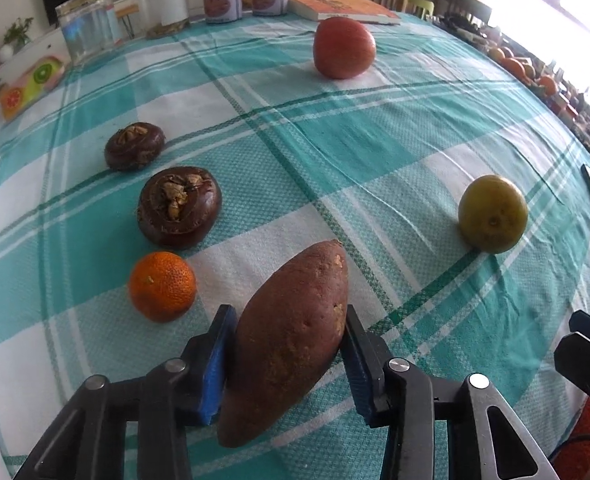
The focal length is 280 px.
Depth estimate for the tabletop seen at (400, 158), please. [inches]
That's 7.5in.

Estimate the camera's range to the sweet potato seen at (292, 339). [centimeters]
Approximately 8.8cm.

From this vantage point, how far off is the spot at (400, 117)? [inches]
Approximately 8.6in.

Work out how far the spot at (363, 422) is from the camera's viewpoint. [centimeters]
It's 10.3cm away.

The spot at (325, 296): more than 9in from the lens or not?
Nope

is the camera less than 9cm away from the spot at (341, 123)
Nope

